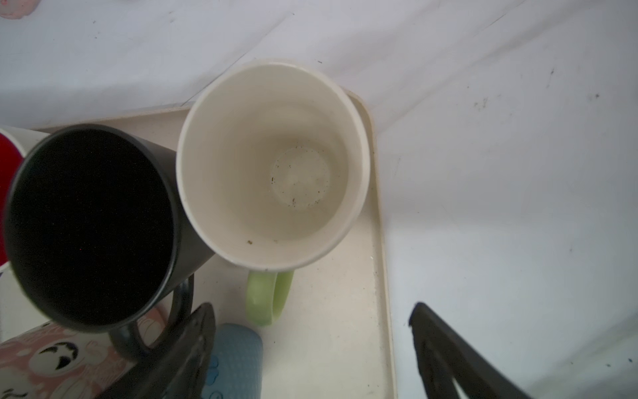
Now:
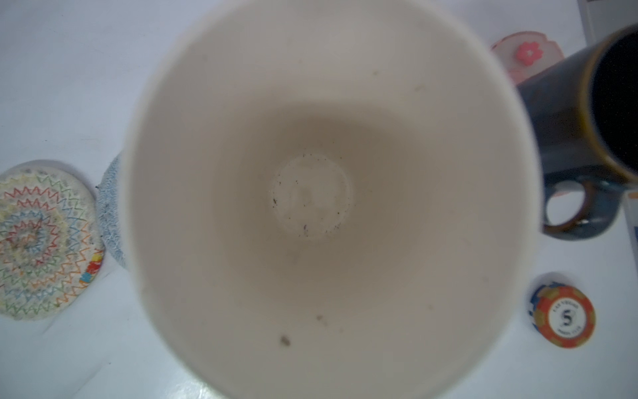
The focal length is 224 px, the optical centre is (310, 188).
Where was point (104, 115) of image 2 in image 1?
out of view
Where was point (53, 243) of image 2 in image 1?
out of view
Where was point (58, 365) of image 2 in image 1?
[250, 14]
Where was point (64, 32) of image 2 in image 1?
out of view
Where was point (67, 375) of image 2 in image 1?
[257, 23]
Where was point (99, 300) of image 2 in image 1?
out of view
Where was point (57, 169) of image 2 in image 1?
out of view
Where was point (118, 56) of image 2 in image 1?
out of view
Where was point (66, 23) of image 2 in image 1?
out of view
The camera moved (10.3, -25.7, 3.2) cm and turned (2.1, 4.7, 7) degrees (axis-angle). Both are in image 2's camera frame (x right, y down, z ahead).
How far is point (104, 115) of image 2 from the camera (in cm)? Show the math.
In image 1: out of view, so can't triangulate
Depth by eye ≈ 17.4 cm
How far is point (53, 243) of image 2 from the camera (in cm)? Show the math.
In image 1: out of view, so can't triangulate
Depth by eye ≈ 16.6 cm
